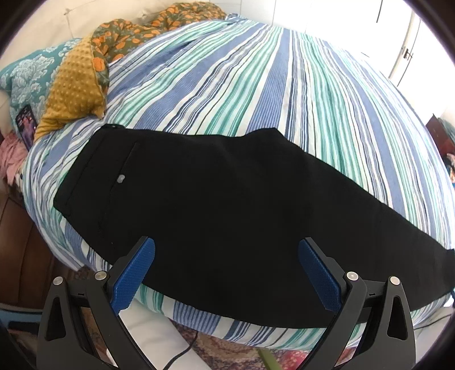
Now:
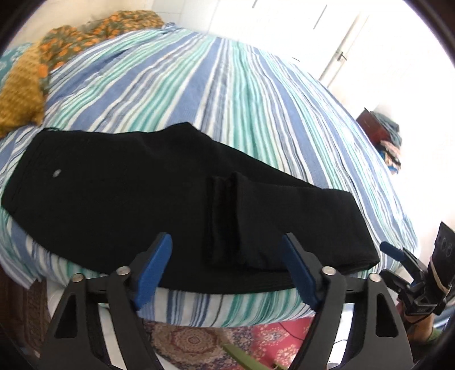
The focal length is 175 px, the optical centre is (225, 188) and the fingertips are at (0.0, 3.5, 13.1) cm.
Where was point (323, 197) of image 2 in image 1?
[400, 227]
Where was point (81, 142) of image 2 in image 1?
[149, 144]
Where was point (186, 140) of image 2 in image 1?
[272, 148]
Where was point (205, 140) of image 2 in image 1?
[294, 150]
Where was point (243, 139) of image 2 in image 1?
[330, 150]
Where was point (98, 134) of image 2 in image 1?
[168, 135]
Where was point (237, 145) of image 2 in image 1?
[324, 157]
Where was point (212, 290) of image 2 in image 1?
[278, 324]
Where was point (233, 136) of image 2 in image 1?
[320, 146]
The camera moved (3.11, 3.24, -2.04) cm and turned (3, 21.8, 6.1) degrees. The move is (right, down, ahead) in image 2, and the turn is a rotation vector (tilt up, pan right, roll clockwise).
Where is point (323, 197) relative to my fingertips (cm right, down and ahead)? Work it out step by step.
Match in image 1: (400, 227)
Lens distortion: too large to triangulate
Depth ~ 29.1 cm
Right of the camera ~ 18.3 cm
Down from the camera ~ 1.7 cm
From the fingertips = (right, down, depth) - fingertips = (18.3, 1.7, 29.1) - (0.0, 3.5, 13.1) = (18.3, -1.8, 16.0) cm
Is that point where the fingertips would close? no
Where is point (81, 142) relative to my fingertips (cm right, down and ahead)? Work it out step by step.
Match in image 1: (149, 144)
Lens distortion: too large to triangulate
Depth ~ 18.0 cm
Right of the camera ~ -20.5 cm
Down from the camera ~ -6.6 cm
From the fingertips = (right, down, depth) - fingertips = (-20.5, -6.6, 18.0) - (0.0, 3.5, 13.1) = (-20.5, -10.1, 4.9) cm
Is that point where the fingertips would close? no
